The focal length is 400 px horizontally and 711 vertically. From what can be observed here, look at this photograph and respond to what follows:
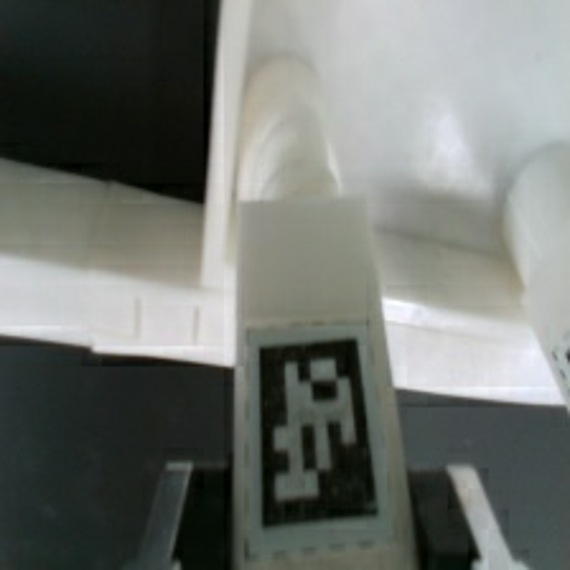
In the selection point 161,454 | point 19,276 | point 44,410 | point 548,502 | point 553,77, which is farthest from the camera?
point 548,502

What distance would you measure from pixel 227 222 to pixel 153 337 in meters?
0.038

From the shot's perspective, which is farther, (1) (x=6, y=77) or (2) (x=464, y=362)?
(2) (x=464, y=362)

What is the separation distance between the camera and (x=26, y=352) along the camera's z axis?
0.182 meters

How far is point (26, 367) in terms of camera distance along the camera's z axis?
7.30 inches

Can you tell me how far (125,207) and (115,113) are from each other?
19mm

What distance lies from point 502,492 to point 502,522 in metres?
0.025

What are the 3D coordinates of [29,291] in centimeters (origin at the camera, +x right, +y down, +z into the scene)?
(-8.6, 0.2, 13.4)

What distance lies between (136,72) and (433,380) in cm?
13.5

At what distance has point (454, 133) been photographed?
159 millimetres

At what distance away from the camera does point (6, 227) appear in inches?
5.22

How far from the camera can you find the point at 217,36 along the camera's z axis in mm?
137

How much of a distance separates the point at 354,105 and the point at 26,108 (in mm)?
116

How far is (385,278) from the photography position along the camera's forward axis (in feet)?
0.515

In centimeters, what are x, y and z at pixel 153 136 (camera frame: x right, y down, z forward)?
(-5.0, -3.0, 14.8)

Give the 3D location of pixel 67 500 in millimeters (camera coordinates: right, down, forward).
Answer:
(-124, 69, 225)

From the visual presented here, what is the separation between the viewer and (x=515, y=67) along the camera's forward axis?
150mm

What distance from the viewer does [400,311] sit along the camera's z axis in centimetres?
15.5

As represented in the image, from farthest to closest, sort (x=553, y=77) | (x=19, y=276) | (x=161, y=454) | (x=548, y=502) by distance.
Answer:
(x=548, y=502), (x=161, y=454), (x=553, y=77), (x=19, y=276)

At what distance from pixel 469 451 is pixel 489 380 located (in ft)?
0.273

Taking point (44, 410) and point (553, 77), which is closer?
point (553, 77)

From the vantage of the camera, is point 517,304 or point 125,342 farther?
point 517,304

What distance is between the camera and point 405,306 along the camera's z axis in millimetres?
154
